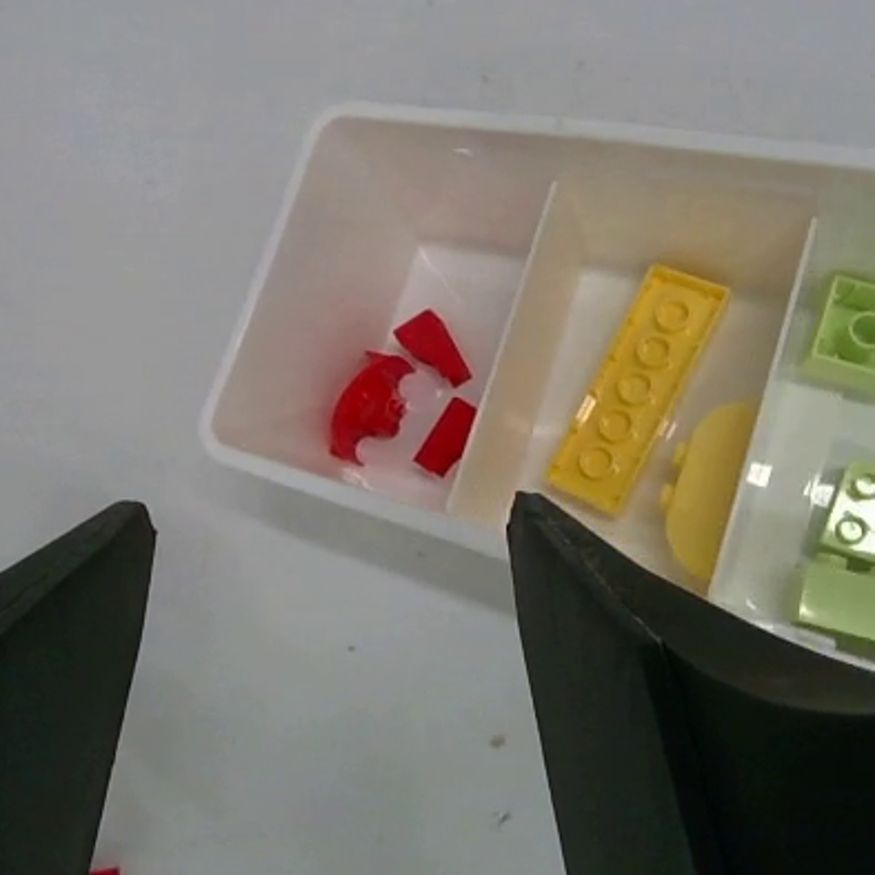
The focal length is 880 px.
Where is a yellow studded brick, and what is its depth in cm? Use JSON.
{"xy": [638, 389], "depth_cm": 33.3}
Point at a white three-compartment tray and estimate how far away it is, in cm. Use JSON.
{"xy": [312, 198], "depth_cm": 32.9}
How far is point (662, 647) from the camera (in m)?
0.08
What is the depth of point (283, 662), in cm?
37.5
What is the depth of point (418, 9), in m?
0.44
